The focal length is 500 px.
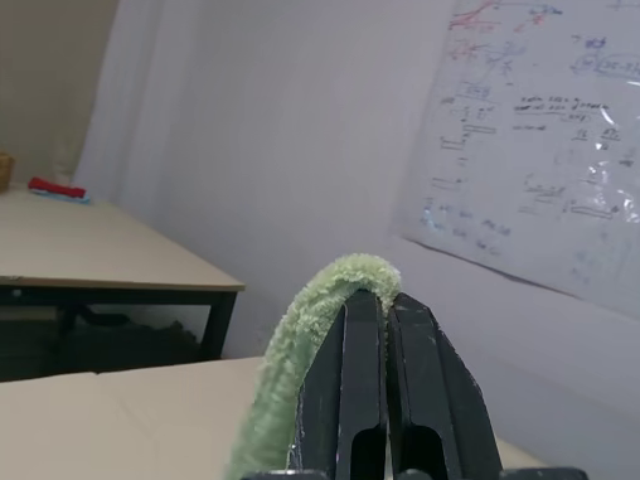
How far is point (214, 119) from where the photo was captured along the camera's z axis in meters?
2.116

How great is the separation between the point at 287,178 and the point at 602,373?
3.872 ft

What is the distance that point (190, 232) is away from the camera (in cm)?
216.8

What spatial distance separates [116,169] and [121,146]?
111mm

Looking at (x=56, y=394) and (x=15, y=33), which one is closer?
(x=56, y=394)

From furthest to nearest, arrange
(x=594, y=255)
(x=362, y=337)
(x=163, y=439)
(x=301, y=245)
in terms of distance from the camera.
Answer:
(x=301, y=245) → (x=594, y=255) → (x=163, y=439) → (x=362, y=337)

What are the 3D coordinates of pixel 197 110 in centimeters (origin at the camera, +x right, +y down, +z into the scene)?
(-53.3, -56.3, 219.3)

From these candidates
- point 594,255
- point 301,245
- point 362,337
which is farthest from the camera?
point 301,245

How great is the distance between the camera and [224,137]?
6.784ft

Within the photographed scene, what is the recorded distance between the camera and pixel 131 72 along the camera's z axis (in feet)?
7.637

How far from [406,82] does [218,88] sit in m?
0.905

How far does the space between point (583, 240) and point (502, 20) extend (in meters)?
0.638

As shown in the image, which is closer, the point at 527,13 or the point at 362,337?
the point at 362,337

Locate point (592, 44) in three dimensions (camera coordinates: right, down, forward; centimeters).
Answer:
(66.6, -47.6, 121.1)

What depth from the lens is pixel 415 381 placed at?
0.088m

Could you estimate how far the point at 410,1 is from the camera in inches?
61.48

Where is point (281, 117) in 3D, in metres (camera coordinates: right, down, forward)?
(-0.142, -0.453, 1.875)

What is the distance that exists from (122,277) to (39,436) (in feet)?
2.832

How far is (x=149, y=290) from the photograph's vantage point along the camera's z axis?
1.482 meters

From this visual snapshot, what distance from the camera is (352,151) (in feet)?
5.441

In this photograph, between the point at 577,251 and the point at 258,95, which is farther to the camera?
the point at 258,95

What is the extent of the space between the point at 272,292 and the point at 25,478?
1336 millimetres

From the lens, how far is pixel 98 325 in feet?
7.151
